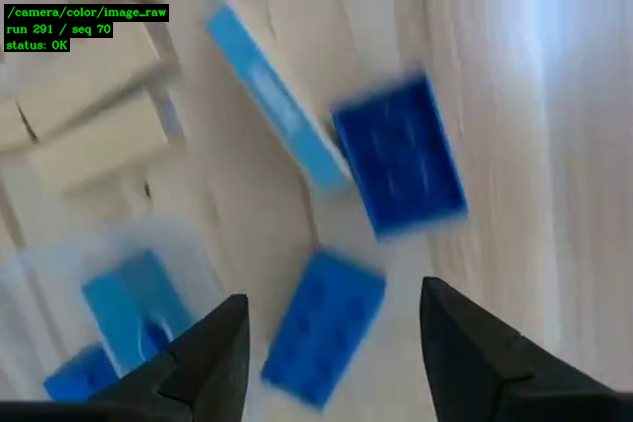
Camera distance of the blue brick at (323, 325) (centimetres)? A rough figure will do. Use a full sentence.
Looking through the camera, the blue brick at (323, 325) is about 18 cm away.

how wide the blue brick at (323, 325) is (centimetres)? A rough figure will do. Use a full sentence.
The width of the blue brick at (323, 325) is 3 cm.

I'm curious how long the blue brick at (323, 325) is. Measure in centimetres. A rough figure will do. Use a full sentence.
Judging from the image, the blue brick at (323, 325) is about 6 cm long.

